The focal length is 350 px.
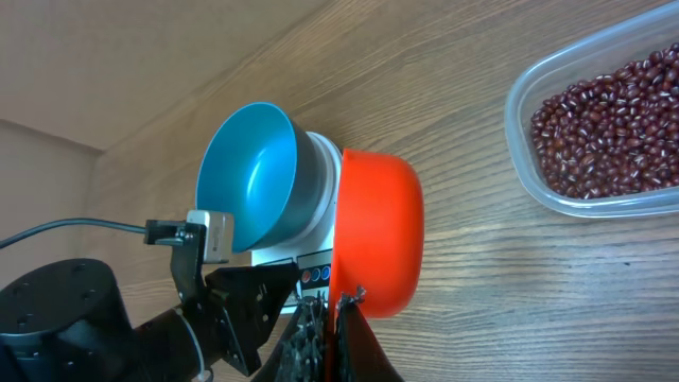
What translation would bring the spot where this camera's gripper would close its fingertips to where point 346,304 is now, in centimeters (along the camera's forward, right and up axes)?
(-1.0, 0.3, 0.7)

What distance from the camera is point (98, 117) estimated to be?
0.759 metres

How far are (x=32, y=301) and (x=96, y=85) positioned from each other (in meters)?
0.625

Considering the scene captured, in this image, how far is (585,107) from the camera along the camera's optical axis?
0.815ft

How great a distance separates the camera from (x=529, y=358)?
0.873ft

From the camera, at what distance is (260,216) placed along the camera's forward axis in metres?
0.431

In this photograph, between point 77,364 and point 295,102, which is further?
point 295,102

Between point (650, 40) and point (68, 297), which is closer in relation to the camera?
point (68, 297)

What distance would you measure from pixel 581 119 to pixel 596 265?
110 millimetres

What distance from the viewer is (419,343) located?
0.319m

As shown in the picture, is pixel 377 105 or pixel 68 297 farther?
pixel 377 105

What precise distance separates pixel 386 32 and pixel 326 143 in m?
0.162

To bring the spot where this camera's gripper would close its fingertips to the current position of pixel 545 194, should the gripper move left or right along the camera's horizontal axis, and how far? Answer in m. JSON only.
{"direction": "right", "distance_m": 0.136}

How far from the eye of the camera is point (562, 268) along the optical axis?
26.7cm

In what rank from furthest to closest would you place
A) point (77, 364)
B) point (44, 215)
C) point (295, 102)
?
point (44, 215) → point (295, 102) → point (77, 364)

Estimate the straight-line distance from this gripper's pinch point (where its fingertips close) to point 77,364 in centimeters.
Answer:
17.5

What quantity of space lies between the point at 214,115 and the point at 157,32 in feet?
0.510

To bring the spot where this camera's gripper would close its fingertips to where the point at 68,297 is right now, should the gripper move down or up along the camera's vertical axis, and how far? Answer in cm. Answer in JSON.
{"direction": "down", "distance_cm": 2.4}

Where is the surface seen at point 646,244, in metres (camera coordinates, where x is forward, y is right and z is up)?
(0.242, 0.219, -0.039)

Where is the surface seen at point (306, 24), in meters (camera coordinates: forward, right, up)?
(0.530, -0.047, 0.254)

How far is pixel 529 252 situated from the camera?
28.3 cm

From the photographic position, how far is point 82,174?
905 millimetres

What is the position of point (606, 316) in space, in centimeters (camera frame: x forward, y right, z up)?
(24.6, 19.4, -9.2)

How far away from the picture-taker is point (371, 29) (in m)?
0.447

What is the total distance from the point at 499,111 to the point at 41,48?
70.6 cm

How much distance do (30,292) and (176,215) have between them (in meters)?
0.458

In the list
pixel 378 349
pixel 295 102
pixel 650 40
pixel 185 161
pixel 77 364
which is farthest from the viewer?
pixel 185 161
